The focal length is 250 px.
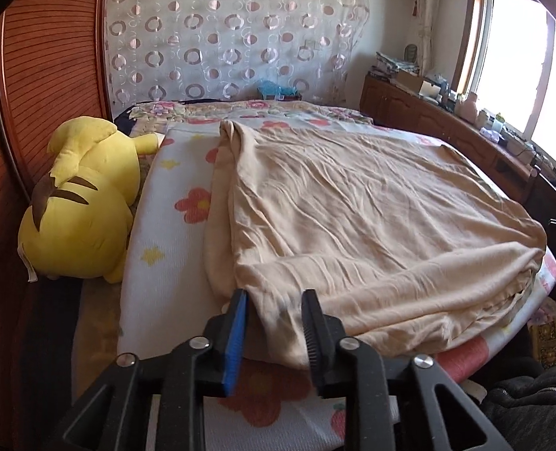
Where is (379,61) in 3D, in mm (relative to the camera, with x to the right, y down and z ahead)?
(923, -1514, 1765)

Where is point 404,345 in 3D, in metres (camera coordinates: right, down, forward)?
(0.080, 0.075, 0.128)

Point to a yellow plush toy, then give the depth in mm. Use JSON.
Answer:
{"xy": [81, 208], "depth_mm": 324}

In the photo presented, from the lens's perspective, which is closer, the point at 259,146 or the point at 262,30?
the point at 259,146

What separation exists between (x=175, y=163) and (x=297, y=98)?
1869 mm

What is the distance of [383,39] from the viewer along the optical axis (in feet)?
5.649

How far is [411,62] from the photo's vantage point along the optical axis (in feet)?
5.769

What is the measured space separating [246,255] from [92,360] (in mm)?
374

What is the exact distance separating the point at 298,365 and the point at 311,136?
0.340 meters

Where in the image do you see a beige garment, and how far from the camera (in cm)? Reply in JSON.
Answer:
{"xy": [361, 216], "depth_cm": 22.9}

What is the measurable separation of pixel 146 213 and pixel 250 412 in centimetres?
19.2

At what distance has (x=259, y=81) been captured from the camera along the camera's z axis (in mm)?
1848

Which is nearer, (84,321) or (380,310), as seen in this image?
(380,310)

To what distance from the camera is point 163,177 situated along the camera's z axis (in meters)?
0.261

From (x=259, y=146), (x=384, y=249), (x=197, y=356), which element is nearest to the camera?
(x=197, y=356)

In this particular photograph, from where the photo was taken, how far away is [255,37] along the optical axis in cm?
157.4

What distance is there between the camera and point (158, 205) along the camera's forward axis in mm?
225

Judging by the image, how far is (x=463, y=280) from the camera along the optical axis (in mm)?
171

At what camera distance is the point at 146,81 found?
5.115 ft
